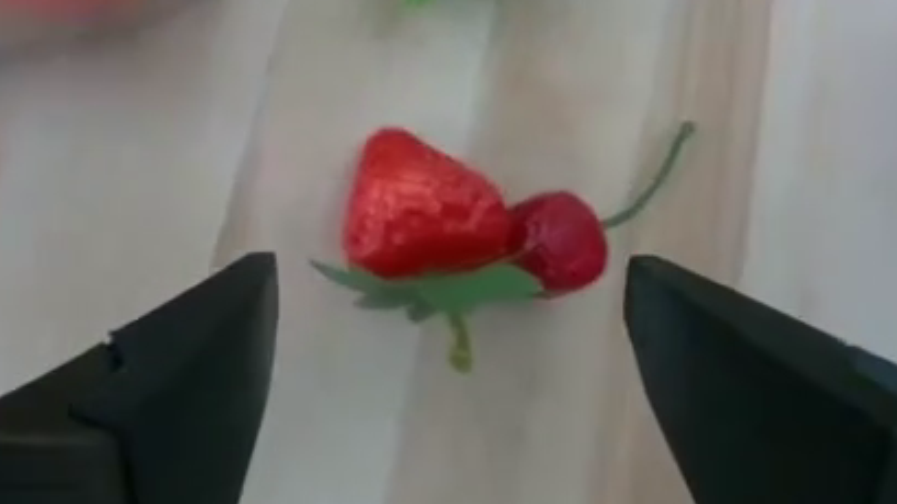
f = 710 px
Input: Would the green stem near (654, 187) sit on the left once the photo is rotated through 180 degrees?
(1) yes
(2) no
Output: 1
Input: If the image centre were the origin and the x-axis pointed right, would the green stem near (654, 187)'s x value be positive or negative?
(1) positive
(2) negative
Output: 1
